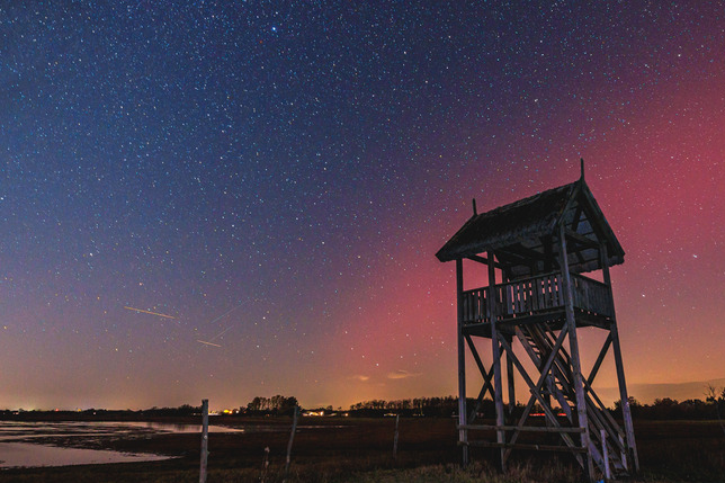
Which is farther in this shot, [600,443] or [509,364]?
[509,364]

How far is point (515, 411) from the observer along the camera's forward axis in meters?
19.8

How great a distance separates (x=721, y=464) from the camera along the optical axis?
54.5ft

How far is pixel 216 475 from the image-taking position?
1824cm

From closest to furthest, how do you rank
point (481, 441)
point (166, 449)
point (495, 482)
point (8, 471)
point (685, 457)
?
point (495, 482)
point (481, 441)
point (685, 457)
point (8, 471)
point (166, 449)

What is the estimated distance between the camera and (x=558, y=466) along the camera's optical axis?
1598 cm

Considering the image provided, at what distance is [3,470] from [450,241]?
21541 mm

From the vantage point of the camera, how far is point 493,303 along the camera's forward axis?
16.8 m

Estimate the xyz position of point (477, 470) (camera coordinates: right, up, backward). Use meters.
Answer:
(3.72, -7.09, -15.90)

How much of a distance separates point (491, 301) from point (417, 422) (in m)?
65.1

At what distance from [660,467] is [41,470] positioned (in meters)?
24.6

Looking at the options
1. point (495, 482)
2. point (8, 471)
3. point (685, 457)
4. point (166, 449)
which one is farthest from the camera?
point (166, 449)

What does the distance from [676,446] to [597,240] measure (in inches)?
639

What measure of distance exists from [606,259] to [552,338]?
349cm

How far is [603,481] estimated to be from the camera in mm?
13609

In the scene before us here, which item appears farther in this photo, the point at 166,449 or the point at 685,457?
the point at 166,449

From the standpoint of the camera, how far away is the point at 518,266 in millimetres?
19077

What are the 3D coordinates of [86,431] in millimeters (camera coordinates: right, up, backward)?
(-31296, -22153, -66462)

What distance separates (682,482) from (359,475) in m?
9.60

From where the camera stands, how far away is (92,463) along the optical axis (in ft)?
90.7

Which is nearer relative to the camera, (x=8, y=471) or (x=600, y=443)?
(x=600, y=443)

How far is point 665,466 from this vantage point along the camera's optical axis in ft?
56.2

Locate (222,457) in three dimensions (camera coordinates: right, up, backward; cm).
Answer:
(-692, -1127, -2873)
